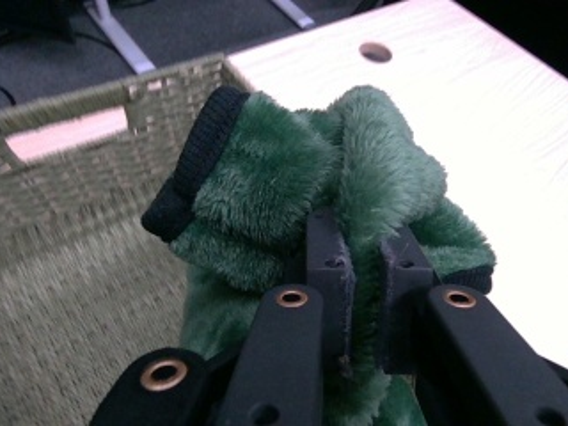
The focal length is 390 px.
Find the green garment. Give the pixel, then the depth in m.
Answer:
[297, 194], 0.115 m

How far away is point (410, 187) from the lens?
96mm

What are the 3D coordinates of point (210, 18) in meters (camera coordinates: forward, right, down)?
(1.700, -0.317, -0.849)

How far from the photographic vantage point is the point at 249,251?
0.412 ft

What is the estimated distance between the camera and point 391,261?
0.258 ft

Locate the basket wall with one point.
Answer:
(48, 151)

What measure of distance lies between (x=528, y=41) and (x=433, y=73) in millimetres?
661

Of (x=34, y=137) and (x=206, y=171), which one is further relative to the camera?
(x=34, y=137)

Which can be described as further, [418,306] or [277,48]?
[277,48]

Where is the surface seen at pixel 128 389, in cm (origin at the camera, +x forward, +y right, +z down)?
(5.5, -2.1, 2.4)

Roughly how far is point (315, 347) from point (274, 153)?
75 millimetres

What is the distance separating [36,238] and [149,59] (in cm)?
133.3

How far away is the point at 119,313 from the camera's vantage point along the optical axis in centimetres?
32.3

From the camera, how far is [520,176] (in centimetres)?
45.8

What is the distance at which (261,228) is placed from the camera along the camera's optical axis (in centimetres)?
11.8

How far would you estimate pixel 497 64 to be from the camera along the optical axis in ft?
1.949

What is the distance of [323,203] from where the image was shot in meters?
0.114

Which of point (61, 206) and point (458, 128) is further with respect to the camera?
point (458, 128)

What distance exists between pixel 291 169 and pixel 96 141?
26.4 centimetres
